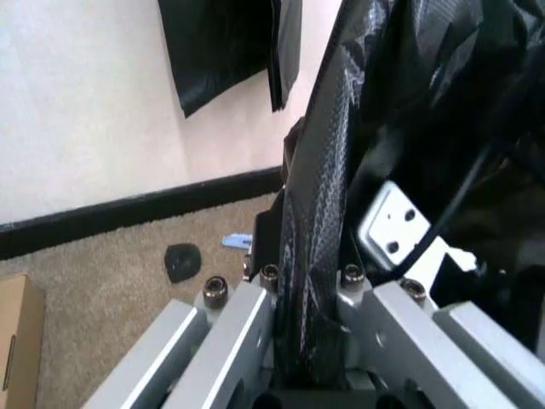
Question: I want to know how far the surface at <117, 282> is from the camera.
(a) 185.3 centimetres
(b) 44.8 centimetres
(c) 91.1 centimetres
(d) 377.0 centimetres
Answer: b

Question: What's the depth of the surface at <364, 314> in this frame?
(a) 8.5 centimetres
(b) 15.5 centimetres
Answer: a

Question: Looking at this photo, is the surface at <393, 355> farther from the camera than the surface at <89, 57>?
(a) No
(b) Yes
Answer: a

